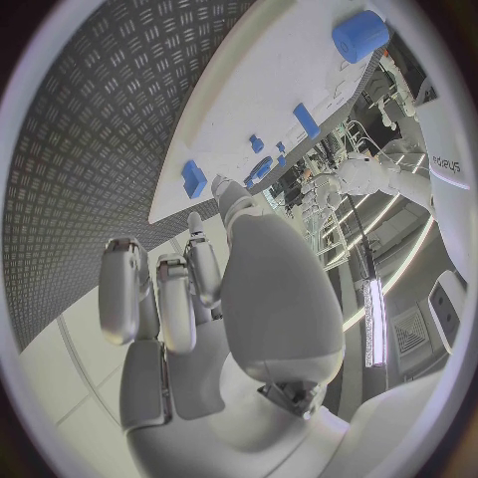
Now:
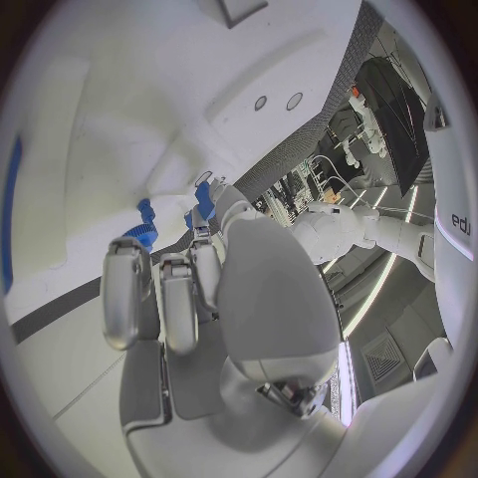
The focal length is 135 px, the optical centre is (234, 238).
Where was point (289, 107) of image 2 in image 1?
[336, 102]
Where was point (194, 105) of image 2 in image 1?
[311, 108]
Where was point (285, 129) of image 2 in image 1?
[333, 110]
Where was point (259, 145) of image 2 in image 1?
[320, 119]
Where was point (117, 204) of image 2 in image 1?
[275, 139]
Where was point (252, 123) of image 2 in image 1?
[322, 111]
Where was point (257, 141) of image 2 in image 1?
[321, 117]
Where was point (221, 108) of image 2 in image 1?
[317, 108]
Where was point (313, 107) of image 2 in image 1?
[347, 97]
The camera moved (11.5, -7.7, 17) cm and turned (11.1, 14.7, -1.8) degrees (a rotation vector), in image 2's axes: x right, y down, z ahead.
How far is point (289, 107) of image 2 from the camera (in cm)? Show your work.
Same point in image 1: (336, 102)
Lens distortion: too large to triangulate
Estimated depth ≈ 11.1 cm
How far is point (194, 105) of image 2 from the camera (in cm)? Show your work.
Same point in image 1: (311, 108)
Lens distortion: too large to triangulate
Estimated depth ≈ 6.6 cm
